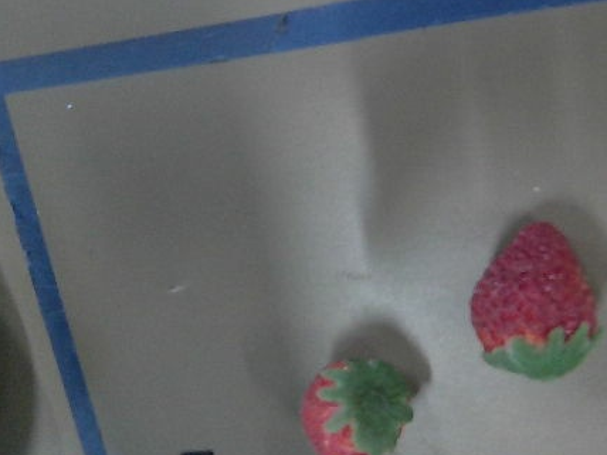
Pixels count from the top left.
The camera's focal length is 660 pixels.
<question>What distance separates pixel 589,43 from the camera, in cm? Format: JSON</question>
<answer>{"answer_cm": 15.6}</answer>
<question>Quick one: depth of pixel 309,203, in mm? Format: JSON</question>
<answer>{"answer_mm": 192}</answer>
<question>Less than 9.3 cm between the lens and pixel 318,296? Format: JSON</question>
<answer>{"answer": false}</answer>
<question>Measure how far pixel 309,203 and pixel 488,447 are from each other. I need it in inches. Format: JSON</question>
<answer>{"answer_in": 3.7}</answer>
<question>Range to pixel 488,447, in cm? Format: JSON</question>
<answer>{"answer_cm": 19.9}</answer>
